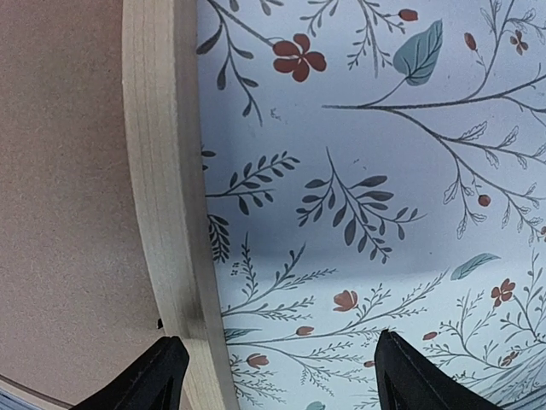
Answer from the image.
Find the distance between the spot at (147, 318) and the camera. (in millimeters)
~107 mm
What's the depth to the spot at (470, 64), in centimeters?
~9.4 cm
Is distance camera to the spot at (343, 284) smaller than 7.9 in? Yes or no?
yes
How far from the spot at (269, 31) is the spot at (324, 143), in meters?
~0.047 m
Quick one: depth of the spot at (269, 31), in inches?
~3.7 in
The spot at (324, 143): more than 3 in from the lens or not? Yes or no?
yes
